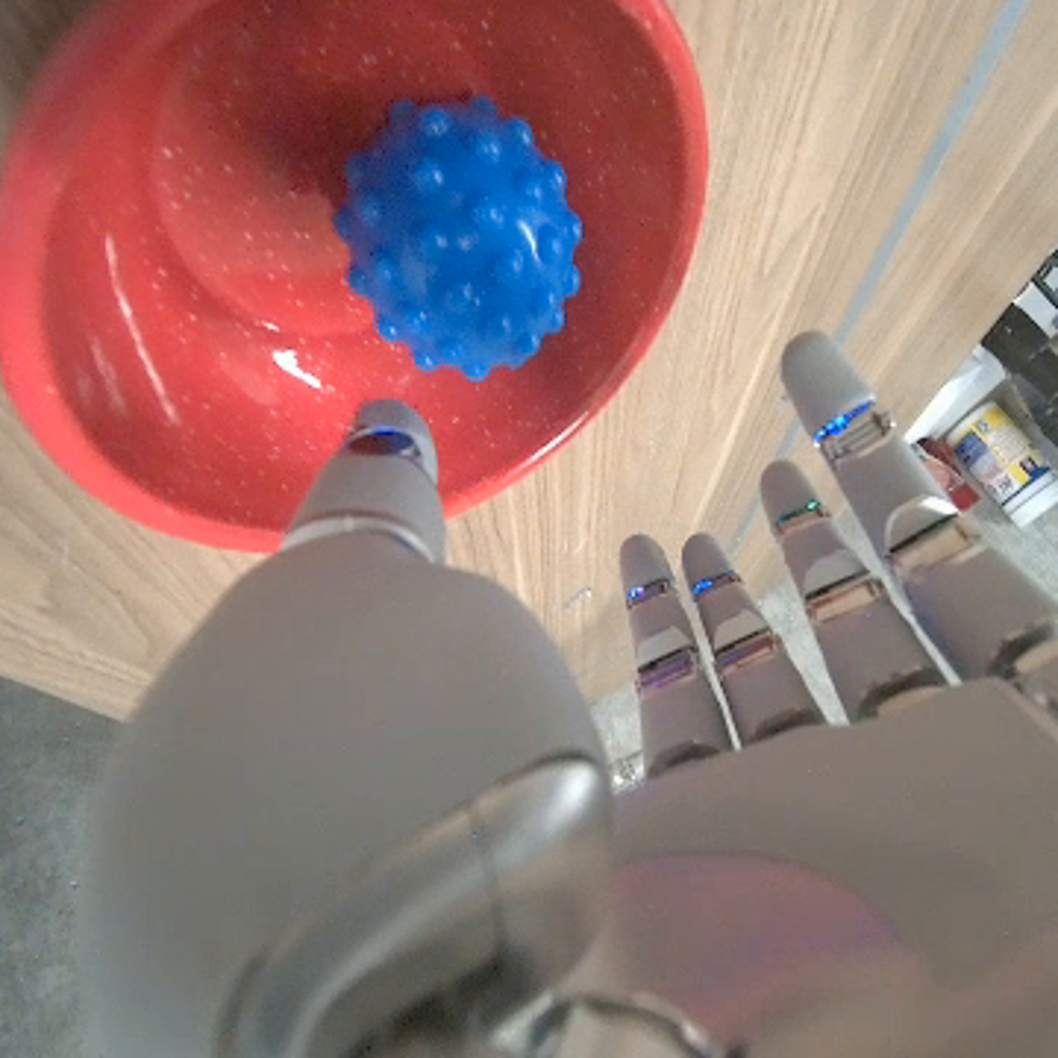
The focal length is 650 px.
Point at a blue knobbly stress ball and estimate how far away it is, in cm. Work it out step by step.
Location: (456, 233)
Edges: (378, 318), (542, 154)
Size in the image = sqrt((542 - 378)**2 + (318 - 154)**2) = 232 px
Real size ~ 5.0 cm
Depth = focal length * real size / size in the image = 650 * 5.0 / 232 = 14.0 cm
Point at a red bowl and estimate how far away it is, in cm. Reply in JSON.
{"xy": [121, 412], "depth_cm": 15.0}
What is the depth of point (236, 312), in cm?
18.2
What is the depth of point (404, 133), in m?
0.135
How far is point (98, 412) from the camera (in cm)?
14.0
